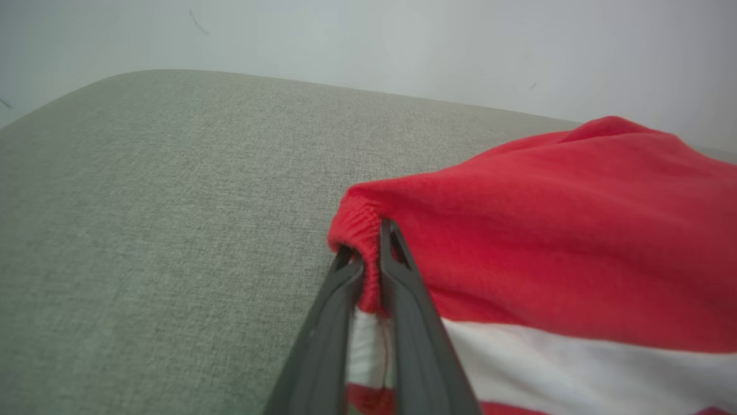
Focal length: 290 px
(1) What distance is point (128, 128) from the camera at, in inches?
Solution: Maybe 8.0 in.
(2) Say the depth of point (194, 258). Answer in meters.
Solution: 0.130 m from the camera.
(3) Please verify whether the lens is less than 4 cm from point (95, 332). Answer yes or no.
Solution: no
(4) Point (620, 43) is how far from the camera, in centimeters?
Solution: About 44.3 cm.
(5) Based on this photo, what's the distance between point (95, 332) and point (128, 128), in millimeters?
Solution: Roughly 161 mm in a straight line.
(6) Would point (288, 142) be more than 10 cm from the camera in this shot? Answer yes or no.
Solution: yes
